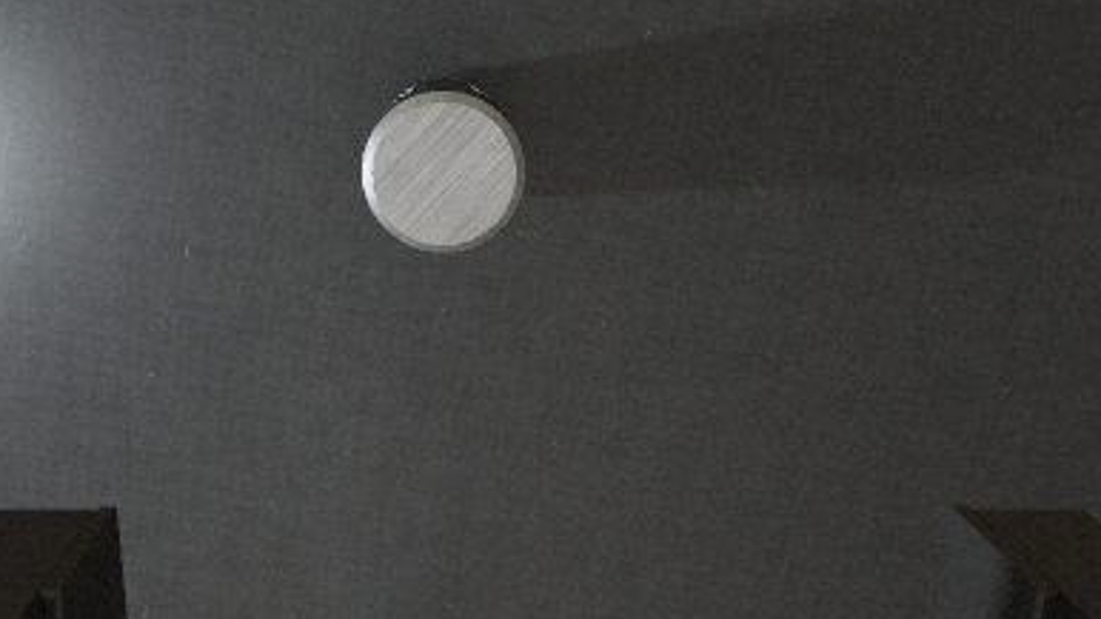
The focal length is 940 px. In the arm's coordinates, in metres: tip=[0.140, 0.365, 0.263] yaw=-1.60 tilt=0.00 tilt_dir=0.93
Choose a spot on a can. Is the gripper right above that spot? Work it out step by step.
Can: pixel (443, 166)
Spot straight below the gripper: (468, 183)
Offset right in the image ≈ -0.010 m
Offset up in the image ≈ 0.007 m
Image right, in the arm's axes = (cos(yaw), sin(yaw)) = (cos(-1.60), sin(-1.60)) = (-0.029, -1.000)
Image up, in the arm's axes = (-sin(yaw), cos(yaw)) = (1.000, -0.029)
Move = offset right * image right + offset up * image up = -0.010 * (-0.029, -1.000) + 0.007 * (1.000, -0.029) = (0.007, 0.010) m
New position = tip + move = (0.140, 0.365) + (0.007, 0.010) = (0.147, 0.375) m
Distance to move = sqrt(0.007^2 + 0.010^2) = 0.012 m
Lined up (within 0.02 m)? 0.012 < 0.02, so yes
